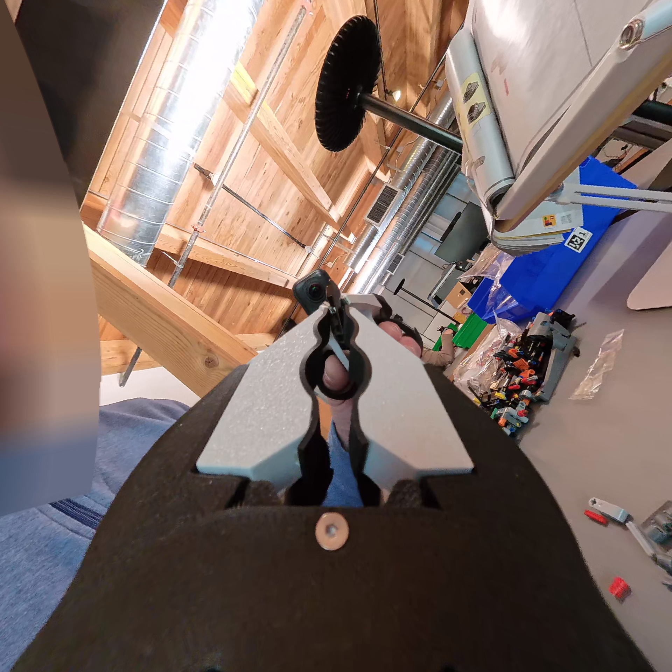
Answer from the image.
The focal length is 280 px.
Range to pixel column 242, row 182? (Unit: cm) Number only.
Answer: 296.7
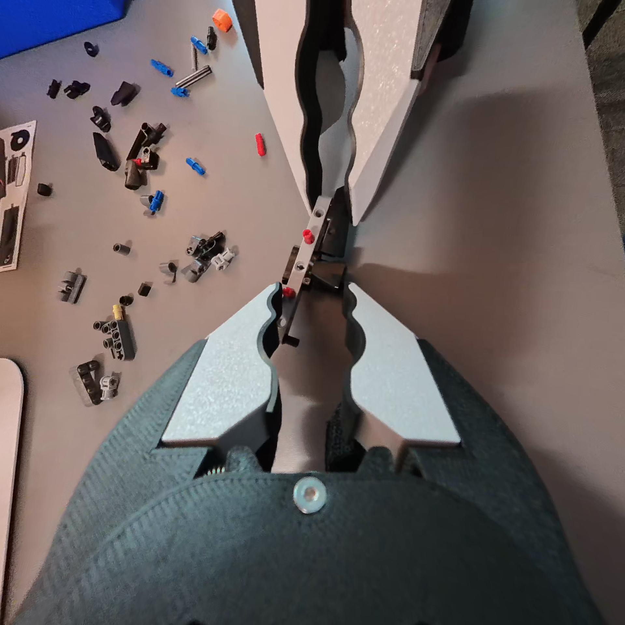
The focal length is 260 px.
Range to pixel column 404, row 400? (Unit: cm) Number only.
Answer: 7.2
